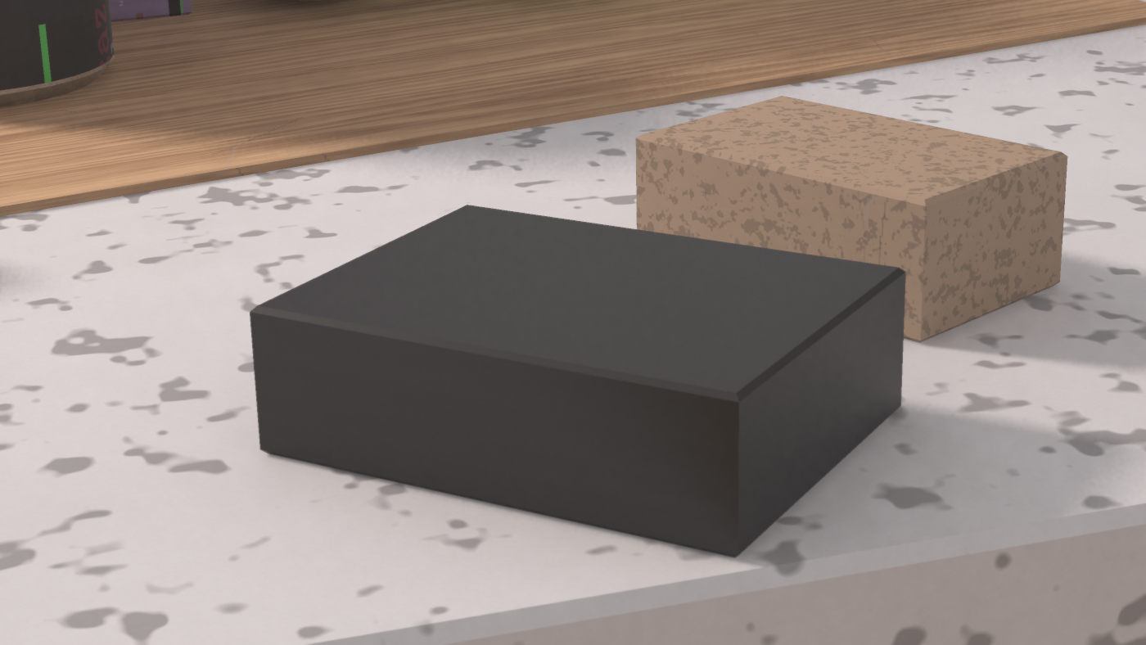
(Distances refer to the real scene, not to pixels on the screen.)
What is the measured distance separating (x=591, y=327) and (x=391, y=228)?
129mm

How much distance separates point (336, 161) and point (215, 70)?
0.091m

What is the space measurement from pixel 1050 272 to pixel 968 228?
0.093 feet

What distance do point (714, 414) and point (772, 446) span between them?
0.51 inches

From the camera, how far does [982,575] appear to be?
271 millimetres

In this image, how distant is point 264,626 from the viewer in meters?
0.250

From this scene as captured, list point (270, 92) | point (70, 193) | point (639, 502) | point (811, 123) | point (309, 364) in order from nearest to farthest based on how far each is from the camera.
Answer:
point (639, 502)
point (309, 364)
point (811, 123)
point (70, 193)
point (270, 92)

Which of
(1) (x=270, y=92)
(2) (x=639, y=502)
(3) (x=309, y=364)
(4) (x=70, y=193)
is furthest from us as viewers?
(1) (x=270, y=92)

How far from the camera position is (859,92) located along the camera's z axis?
500 mm

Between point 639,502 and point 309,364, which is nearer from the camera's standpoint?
point 639,502

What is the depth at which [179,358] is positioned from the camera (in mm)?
337

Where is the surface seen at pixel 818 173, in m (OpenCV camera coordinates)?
(0.040, -0.025, 0.344)

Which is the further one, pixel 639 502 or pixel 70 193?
pixel 70 193

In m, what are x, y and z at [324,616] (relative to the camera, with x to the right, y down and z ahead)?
(-0.030, 0.036, 0.252)

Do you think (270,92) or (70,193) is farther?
(270,92)

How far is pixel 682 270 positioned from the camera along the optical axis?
0.993 ft

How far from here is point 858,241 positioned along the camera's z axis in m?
0.340

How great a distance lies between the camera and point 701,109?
48.7 cm

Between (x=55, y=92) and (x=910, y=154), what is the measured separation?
235 millimetres

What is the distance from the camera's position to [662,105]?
0.491m

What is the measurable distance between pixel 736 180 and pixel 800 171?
0.55 inches

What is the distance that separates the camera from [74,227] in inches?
16.04

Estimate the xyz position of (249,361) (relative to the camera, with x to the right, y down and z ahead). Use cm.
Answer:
(-5.2, 0.6, 33.5)
